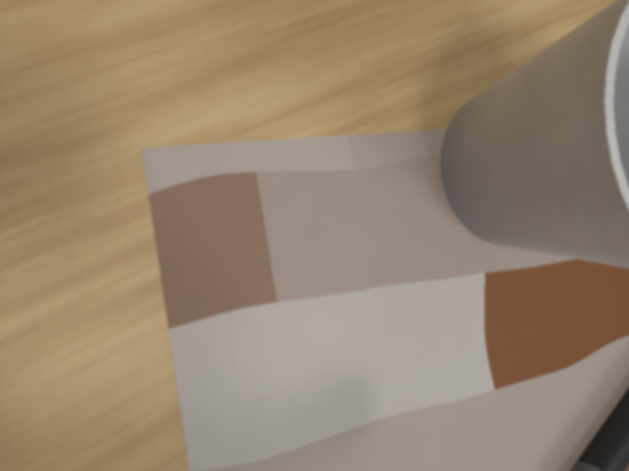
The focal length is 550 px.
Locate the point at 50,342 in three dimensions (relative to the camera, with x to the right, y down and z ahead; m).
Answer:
(-0.074, 0.030, 0.151)

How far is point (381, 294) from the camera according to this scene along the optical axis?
7.84 inches

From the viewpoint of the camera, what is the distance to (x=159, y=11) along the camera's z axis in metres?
0.170

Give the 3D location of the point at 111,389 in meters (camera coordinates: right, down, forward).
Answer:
(-0.060, 0.045, 0.157)

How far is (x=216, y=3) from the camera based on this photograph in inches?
7.00

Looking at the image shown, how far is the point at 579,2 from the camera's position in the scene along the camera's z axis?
0.829 ft

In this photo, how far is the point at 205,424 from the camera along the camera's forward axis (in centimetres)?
16.8

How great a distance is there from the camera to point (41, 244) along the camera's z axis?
0.151 metres

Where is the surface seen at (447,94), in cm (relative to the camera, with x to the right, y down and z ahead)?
(5.2, -5.4, 21.7)

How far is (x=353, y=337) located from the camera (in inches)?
7.61

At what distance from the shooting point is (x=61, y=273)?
153 mm

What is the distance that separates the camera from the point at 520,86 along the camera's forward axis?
17.5 centimetres
